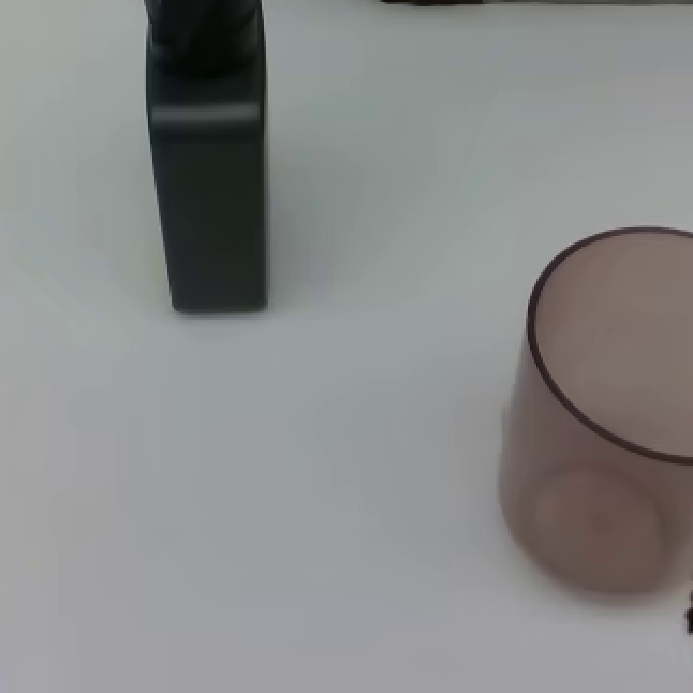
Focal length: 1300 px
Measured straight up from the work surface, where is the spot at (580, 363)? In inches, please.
It's 2.2 inches up.
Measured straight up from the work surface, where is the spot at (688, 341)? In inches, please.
Its height is 2.8 inches.
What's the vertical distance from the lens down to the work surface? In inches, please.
The camera is at 14.3 inches.
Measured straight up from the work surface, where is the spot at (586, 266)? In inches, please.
Its height is 3.8 inches.
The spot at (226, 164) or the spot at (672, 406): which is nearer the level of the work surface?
The spot at (672, 406) is lower.
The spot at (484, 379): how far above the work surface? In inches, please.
It's 0.0 inches up.
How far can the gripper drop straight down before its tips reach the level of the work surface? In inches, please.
The drop is 9.8 inches.
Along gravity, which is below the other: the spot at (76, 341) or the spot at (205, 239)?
It's the spot at (76, 341).
